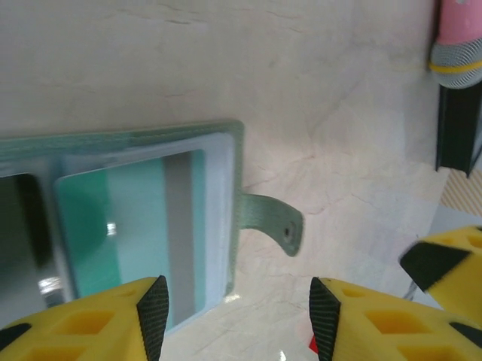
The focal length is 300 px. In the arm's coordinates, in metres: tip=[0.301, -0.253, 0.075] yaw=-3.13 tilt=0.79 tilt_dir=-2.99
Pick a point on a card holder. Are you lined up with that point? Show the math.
Card holder: pixel (144, 203)
Spot straight below the gripper: (161, 239)
Offset right in the picture ≈ -0.005 m
Offset up in the picture ≈ 0.019 m
Picture right, in the arm's axes = (cos(yaw), sin(yaw)) = (cos(-3.13), sin(-3.13)) = (-1.000, -0.012)
Picture up, in the arm's axes = (-sin(yaw), cos(yaw)) = (0.012, -1.000)
Move = offset right × picture right + offset up × picture up = -0.005 × (-1.000, -0.012) + 0.019 × (0.012, -1.000) = (0.005, -0.019) m
New position = tip + move = (0.301, -0.253) + (0.005, -0.019) = (0.306, -0.272) m
Distance to move = √(0.005² + (-0.019)²) = 0.01965 m
Lined up (within 0.02 m)? 0.01965 < 0.02, so yes
